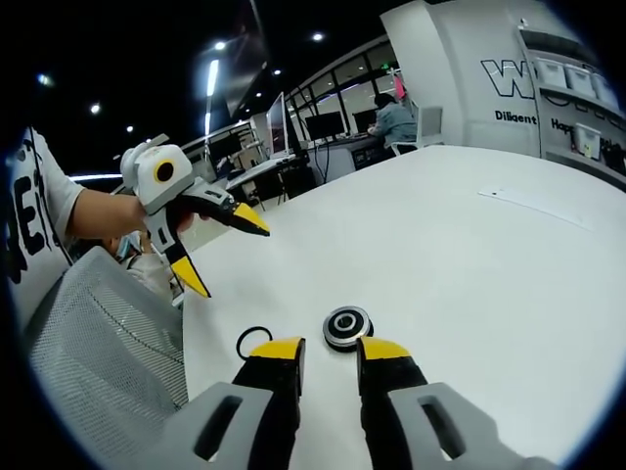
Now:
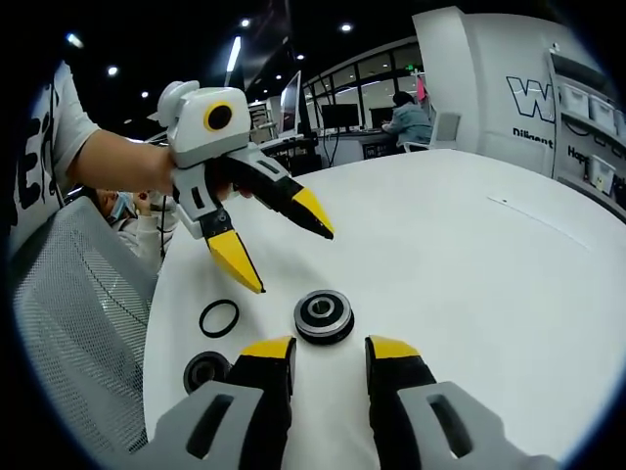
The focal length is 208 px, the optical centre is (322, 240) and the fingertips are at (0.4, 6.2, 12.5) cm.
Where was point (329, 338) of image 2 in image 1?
[353, 347]
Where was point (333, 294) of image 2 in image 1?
[353, 309]
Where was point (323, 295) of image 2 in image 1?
[345, 311]
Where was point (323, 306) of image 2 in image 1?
[346, 321]
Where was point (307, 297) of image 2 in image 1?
[332, 314]
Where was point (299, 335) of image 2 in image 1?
[328, 346]
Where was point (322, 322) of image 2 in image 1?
[347, 334]
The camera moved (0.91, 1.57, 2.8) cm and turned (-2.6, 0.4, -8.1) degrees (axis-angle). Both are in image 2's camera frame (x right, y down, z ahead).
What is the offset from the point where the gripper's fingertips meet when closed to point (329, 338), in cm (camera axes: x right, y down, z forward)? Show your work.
Same point in image 1: (353, 347)
Lens distortion: too large to triangulate
Estimated depth ≈ 12.9 cm
Right of the camera ≈ 0.5 cm
Down from the camera ≈ 6.6 cm
Offset = (right, down, depth) - fingertips = (0.5, 6.6, 12.9) - (0.4, 6.2, 12.5) = (0.1, 0.4, 0.4) cm
Between the fingers? yes
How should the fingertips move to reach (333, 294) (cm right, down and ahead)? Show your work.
Same point in image 1: (353, 309)
Lens distortion: small
Without the rotation = (353, 309) rotated by (2.6, -0.4, 8.1) degrees = (342, 302)
Shift in x = 342 - 333 = 9 px, too small to triangulate
Estimated depth ≈ 15.2 cm
Right of the camera = (x - centre x) · depth / focal length = (333 - 322) · 15.2 / 208 = 0.8 cm
Down from the camera = (y - centre y) · depth / focal length = (294 - 240) · 15.2 / 208 = 3.9 cm
Offset = (right, down, depth) - fingertips = (0.8, 3.9, 15.2) - (0.4, 6.2, 12.5) = (0.4, -2.3, 2.7) cm
Between the fingers? no
